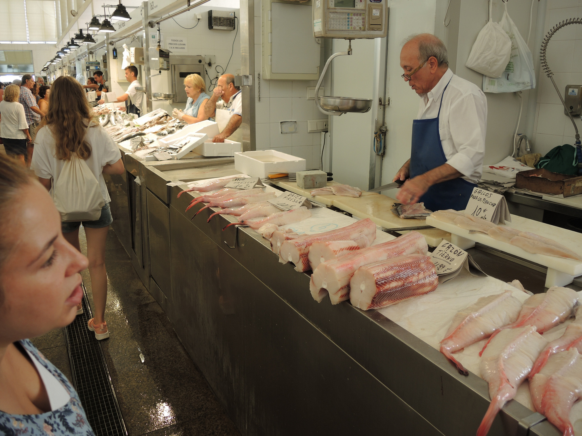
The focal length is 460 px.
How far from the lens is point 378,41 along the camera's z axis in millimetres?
3994

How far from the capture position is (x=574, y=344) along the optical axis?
1067mm

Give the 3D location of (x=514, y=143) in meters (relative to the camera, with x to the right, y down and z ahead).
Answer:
(2.17, -0.72, 4.50)

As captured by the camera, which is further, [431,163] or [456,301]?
[431,163]

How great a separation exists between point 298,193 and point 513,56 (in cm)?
251

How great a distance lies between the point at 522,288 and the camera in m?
1.50

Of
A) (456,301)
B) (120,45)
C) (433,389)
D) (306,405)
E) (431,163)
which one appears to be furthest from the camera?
(120,45)

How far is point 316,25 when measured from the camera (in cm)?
272

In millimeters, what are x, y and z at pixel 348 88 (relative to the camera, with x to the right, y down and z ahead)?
(549, -1238, 4406)

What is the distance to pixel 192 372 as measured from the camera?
294 cm

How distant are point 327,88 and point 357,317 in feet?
12.2

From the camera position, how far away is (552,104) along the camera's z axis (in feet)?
14.3

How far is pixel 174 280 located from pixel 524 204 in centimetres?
286

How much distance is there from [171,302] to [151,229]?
68 centimetres

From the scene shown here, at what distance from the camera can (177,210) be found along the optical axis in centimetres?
304

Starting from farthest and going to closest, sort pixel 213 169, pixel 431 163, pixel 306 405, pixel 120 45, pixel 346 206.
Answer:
pixel 120 45
pixel 213 169
pixel 431 163
pixel 346 206
pixel 306 405

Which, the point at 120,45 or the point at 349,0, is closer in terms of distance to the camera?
the point at 349,0

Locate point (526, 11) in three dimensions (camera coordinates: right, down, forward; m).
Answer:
(2.13, -1.87, 4.19)

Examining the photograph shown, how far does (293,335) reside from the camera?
5.71ft

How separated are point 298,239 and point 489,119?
3318 millimetres

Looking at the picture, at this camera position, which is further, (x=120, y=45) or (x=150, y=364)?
(x=120, y=45)

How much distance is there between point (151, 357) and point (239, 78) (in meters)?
2.41

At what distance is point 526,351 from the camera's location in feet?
3.44
